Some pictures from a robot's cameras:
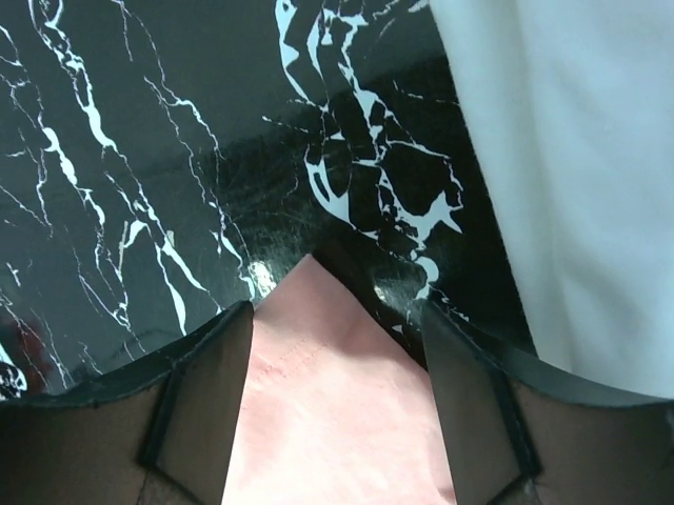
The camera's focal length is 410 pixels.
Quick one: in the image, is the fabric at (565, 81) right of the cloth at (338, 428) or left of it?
Right
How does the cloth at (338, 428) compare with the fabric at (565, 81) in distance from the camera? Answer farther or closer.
Farther
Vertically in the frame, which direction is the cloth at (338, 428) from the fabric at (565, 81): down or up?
Down
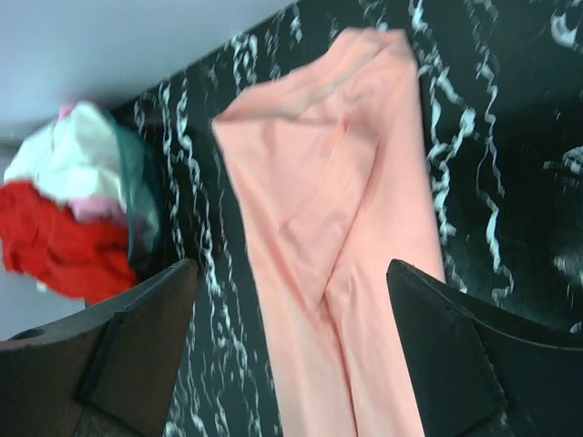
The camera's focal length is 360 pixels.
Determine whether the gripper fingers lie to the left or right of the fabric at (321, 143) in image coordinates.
Left
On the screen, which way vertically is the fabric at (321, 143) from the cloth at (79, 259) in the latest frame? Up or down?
Up
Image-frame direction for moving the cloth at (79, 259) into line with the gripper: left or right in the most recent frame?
Right
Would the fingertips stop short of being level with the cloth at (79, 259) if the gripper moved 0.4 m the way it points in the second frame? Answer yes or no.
No
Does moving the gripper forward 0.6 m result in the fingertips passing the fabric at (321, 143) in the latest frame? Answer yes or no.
Yes
